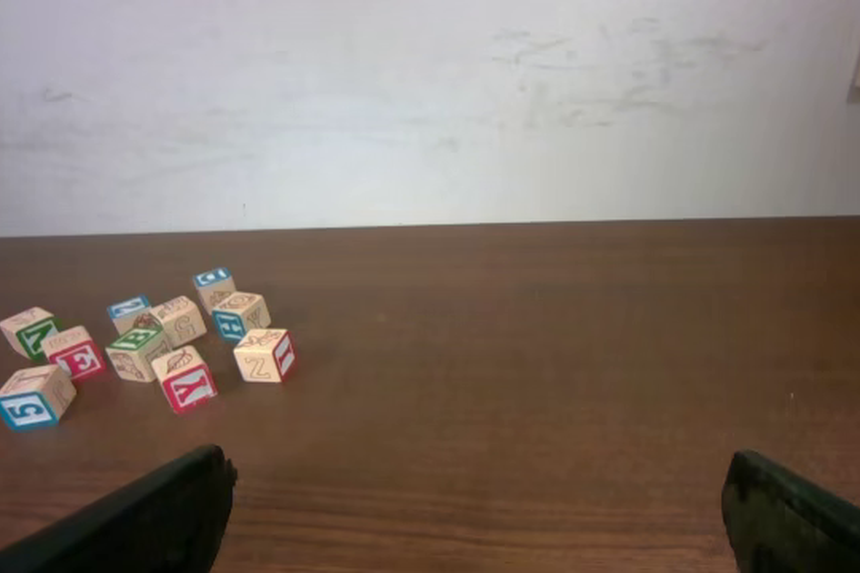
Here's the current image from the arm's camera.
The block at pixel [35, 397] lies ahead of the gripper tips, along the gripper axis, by 21.5 centimetres.
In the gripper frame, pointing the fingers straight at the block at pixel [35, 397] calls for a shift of 30.4 centimetres left and 14.6 centimetres down.
